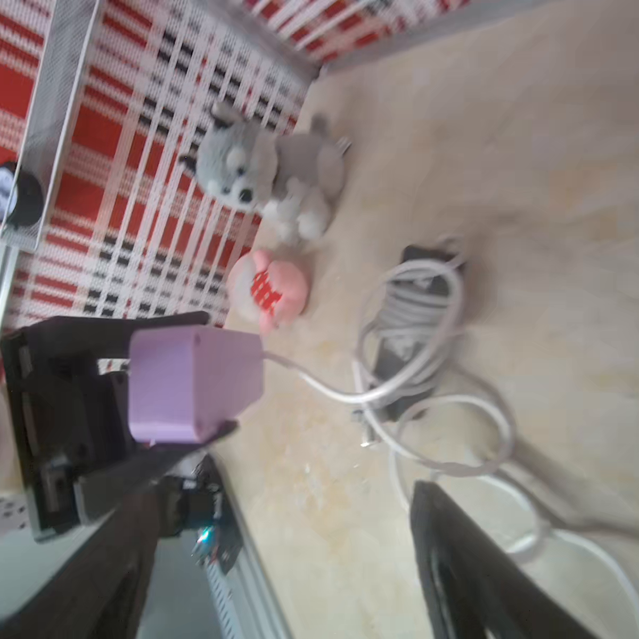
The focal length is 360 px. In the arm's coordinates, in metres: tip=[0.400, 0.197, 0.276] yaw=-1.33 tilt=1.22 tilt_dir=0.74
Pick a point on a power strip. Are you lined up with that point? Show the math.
Power strip: pixel (192, 382)
Going straight down, the gripper lands at: (605, 528)
Offset right in the image ≈ -0.064 m
Offset up in the image ≈ 0.052 m
Image right, in the arm's axes = (cos(yaw), sin(yaw)) = (cos(-1.33), sin(-1.33)) = (0.238, -0.971)
Image up, in the arm's axes = (-sin(yaw), cos(yaw)) = (0.971, 0.238)
Move = offset right * image right + offset up * image up = -0.064 * (0.238, -0.971) + 0.052 * (0.971, 0.238) = (0.035, 0.075) m
New position = tip + move = (0.400, 0.197) + (0.035, 0.075) = (0.435, 0.272) m
Length of the move = sqrt(0.035^2 + 0.075^2) = 0.083 m
Lined up (within 0.02 m)? 0.083 >= 0.02, so no
